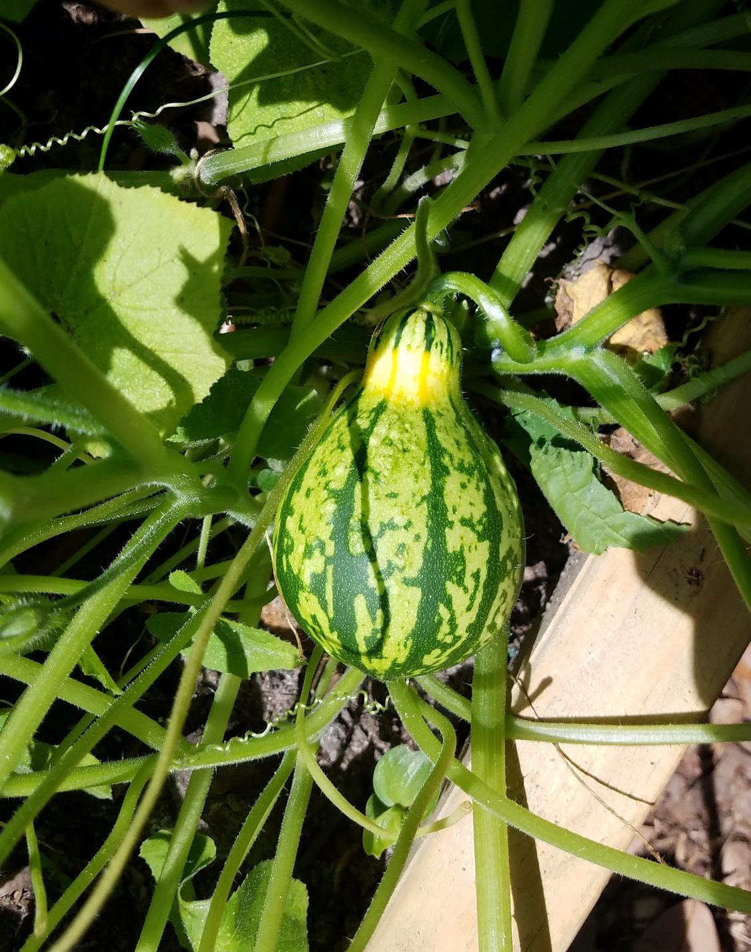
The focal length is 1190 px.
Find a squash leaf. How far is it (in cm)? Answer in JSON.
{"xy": [583, 492], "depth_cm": 41.9}
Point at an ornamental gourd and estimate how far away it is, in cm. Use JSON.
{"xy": [401, 517], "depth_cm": 35.4}
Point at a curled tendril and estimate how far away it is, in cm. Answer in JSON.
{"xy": [292, 713], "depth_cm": 44.9}
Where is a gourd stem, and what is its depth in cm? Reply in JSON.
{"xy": [492, 313], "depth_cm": 38.7}
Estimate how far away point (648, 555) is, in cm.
41.9
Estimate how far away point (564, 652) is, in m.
0.424
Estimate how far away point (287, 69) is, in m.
0.404
